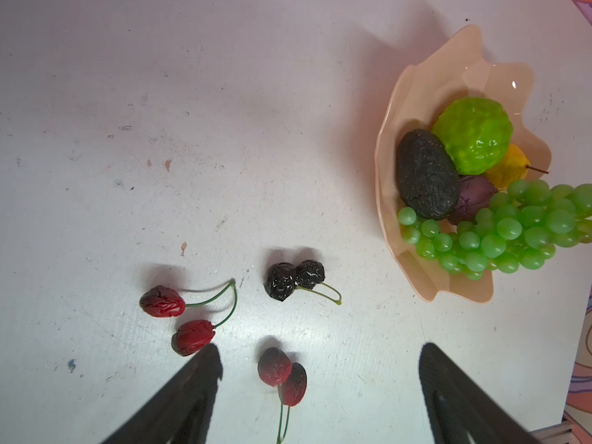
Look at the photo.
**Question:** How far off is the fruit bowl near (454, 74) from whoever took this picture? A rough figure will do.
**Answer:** ~258 mm

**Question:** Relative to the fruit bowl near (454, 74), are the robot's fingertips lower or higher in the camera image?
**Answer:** lower

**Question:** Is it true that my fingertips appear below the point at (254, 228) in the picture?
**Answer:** yes

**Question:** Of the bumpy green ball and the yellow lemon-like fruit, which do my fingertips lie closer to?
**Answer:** the bumpy green ball

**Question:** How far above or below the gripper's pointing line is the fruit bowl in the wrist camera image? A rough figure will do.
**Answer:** up 97 mm

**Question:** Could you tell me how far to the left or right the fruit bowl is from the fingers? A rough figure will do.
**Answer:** right 144 mm

